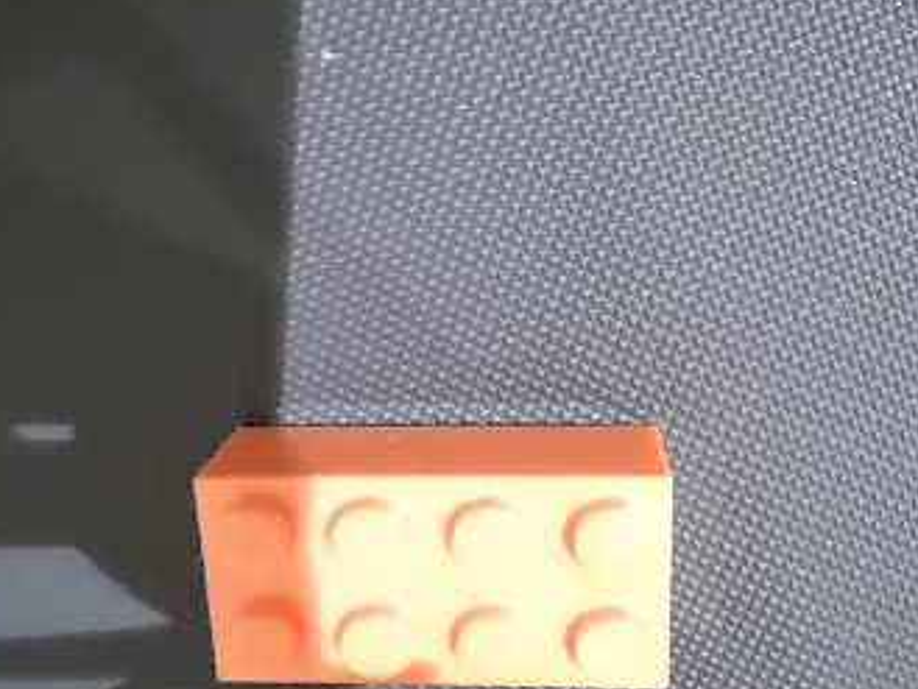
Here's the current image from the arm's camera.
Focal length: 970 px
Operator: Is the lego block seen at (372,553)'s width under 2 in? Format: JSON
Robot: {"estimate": true}
